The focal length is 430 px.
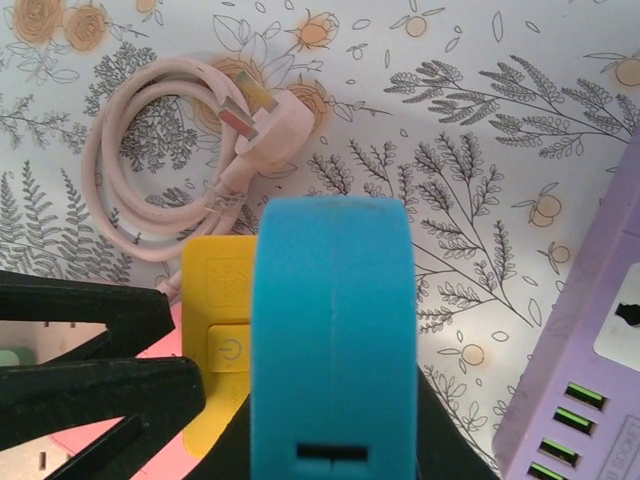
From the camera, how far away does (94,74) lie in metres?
0.245

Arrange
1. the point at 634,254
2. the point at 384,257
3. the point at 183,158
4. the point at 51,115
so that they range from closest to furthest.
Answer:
the point at 384,257, the point at 634,254, the point at 183,158, the point at 51,115

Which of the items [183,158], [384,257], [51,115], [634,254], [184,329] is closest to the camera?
[384,257]

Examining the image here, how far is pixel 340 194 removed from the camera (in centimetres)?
20.4

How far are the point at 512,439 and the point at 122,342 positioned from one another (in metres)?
0.146

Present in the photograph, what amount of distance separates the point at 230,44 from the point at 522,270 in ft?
0.587

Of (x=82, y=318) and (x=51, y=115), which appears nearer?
(x=82, y=318)

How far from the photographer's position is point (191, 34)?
229mm

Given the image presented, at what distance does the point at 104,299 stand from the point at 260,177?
0.111 metres

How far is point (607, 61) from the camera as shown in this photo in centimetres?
17.6

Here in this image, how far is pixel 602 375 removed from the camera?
0.147 meters

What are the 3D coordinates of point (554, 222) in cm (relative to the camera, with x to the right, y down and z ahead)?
(9.7, -0.7, 18.0)

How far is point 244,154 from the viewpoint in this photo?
7.30 inches

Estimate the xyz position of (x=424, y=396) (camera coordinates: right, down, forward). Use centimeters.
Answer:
(1.8, 2.7, 7.3)

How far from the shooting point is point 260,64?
0.712 ft

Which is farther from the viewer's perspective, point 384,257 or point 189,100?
point 189,100

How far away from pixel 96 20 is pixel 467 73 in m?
0.210

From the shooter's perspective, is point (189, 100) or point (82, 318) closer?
point (82, 318)

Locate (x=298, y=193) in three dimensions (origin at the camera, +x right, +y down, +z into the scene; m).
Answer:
(-0.011, -0.023, 0.210)

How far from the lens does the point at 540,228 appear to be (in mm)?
181

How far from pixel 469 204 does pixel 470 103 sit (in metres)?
0.044

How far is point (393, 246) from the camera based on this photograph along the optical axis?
0.061 metres

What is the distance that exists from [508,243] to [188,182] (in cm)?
15.9
